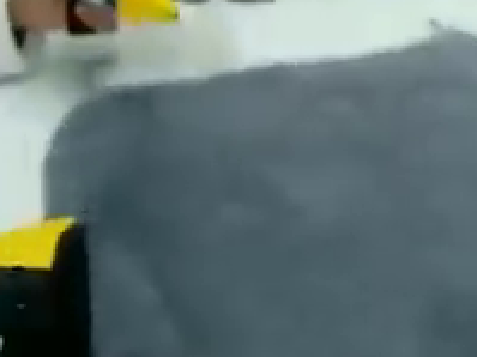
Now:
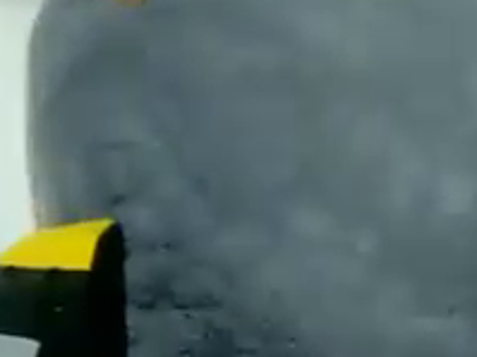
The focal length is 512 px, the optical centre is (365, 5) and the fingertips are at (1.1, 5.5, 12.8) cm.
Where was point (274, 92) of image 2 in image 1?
[260, 238]
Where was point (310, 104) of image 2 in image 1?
[292, 254]
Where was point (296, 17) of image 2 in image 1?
[283, 161]
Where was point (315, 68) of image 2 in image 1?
[298, 218]
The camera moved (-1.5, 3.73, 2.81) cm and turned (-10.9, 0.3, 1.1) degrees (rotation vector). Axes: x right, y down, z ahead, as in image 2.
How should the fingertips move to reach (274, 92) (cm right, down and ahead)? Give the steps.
In image 1: (260, 238)
Lens distortion: too large to triangulate
Depth: about 15.5 cm
Right of the camera = (x - centre x) * depth / focal length = (274 - 365) * 15.5 / 512 = -2.8 cm
Down from the camera = (y - centre y) * depth / focal length = (92 - 5) * 15.5 / 512 = 2.6 cm
Offset = (right, down, depth) - fingertips = (-2.8, 2.6, 15.5) - (1.1, 5.5, 12.8) = (-3.9, -2.9, 2.7) cm
Between the fingers? no
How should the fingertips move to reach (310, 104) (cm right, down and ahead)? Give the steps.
In image 1: (292, 254)
Lens distortion: too large to triangulate
Depth: about 14.9 cm
Right of the camera = (x - centre x) * depth / focal length = (310 - 365) * 14.9 / 512 = -1.6 cm
Down from the camera = (y - centre y) * depth / focal length = (104 - 5) * 14.9 / 512 = 2.9 cm
Offset = (right, down, depth) - fingertips = (-1.6, 2.9, 14.9) - (1.1, 5.5, 12.8) = (-2.7, -2.6, 2.1) cm
Between the fingers? no
